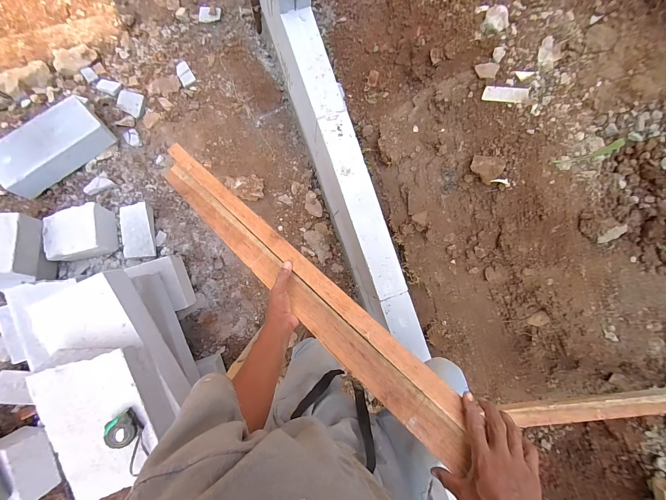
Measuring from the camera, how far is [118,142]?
1.22 m

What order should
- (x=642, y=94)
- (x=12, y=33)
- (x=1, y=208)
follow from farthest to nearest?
1. (x=12, y=33)
2. (x=1, y=208)
3. (x=642, y=94)

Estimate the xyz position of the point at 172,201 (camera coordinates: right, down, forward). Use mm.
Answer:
(-666, -202, 1186)

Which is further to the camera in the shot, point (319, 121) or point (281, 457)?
point (319, 121)

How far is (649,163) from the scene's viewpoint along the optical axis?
2.808 ft

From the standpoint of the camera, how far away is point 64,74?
1.25m

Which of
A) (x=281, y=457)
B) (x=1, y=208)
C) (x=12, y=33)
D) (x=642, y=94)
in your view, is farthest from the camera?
(x=12, y=33)

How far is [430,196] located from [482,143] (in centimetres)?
25.4

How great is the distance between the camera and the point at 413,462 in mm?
509

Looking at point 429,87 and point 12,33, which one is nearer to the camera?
point 429,87

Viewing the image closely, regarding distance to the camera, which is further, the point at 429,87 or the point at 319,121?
the point at 429,87

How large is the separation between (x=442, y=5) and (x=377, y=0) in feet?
0.94

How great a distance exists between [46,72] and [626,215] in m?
2.28

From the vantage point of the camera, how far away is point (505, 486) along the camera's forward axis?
355 millimetres

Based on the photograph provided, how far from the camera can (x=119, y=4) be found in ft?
4.26

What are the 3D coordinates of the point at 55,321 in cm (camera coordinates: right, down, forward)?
(-68.7, 17.6, 70.7)

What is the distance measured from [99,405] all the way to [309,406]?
1.600 feet

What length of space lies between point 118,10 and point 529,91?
5.755 ft

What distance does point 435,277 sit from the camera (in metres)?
1.24

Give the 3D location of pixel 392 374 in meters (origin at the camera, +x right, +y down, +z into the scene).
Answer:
(0.098, 0.206, 0.471)

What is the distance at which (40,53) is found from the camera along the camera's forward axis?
1.26 metres

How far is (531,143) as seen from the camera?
0.91 metres

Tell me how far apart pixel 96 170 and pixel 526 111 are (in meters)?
1.63
